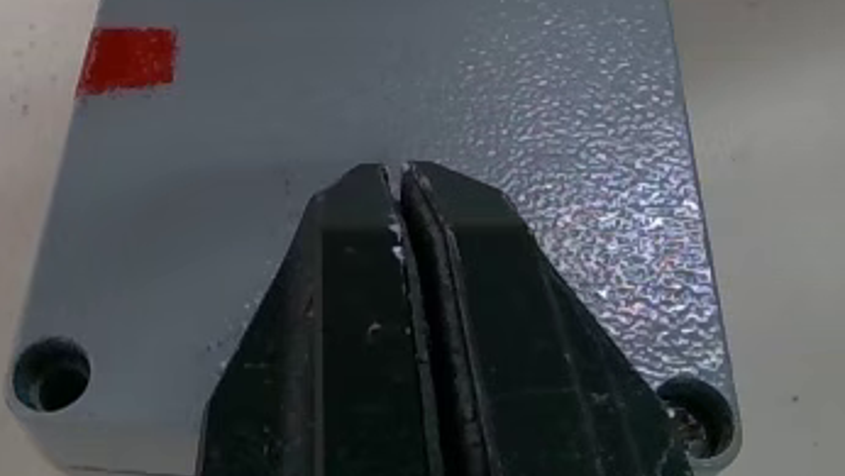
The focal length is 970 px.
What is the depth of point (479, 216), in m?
0.086
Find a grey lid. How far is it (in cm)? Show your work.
Position in the image: (399, 72)
Edges: (53, 196), (685, 111)
Size in the image = sqrt((685 - 53)^2 + (196 - 111)^2) = 638 px
Real size: about 7.1 cm
Depth = focal length * real size / size in the image = 970 * 7.1 / 638 = 10.8 cm
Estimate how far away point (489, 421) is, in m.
0.061
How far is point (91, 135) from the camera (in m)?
0.109
